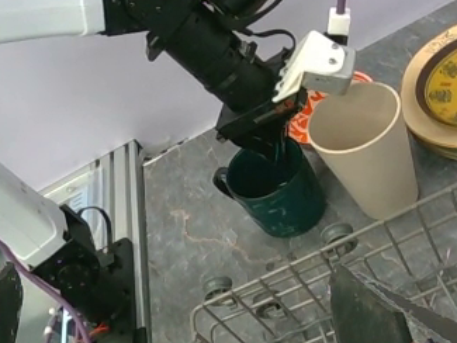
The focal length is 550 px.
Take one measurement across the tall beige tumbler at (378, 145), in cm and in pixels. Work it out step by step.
Real size: about 7.4 cm
Edges: (332, 171), (406, 131)
Size in pixels = sqrt((406 - 332)^2 + (171 - 131)^2) = 84 px
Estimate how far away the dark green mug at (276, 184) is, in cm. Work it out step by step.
Real size: about 11.5 cm
Edges: (242, 151), (316, 224)
Size in pixels = sqrt((316 - 242)^2 + (224 - 151)^2) = 104 px
Depth = focal length * real size / size in pixels = 550 * 11.5 / 104 = 60.8 cm
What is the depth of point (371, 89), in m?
0.516
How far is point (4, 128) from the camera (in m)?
0.882
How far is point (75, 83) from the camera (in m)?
0.834
